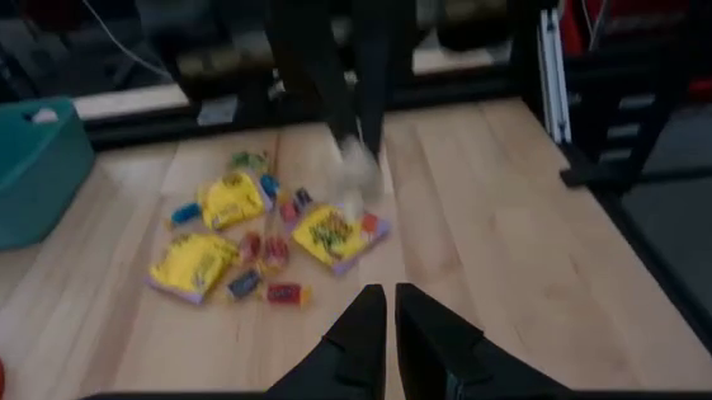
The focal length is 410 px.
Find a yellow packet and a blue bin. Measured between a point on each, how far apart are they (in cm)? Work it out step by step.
Yellow packet: pixel (201, 253), depth ~ 39.7 cm
Blue bin: pixel (6, 191), depth ~ 41.0 cm
Gap across the image ~ 21.2 cm
Depth gap = 41.0 - 39.7 = 1.3 cm
Straight-line distance = sqrt(gap across the image**2 + depth gap**2) = sqrt(21.2**2 + 1.3**2) = 21.2 cm
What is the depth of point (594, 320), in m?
0.32
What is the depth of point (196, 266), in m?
0.39
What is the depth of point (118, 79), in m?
2.75
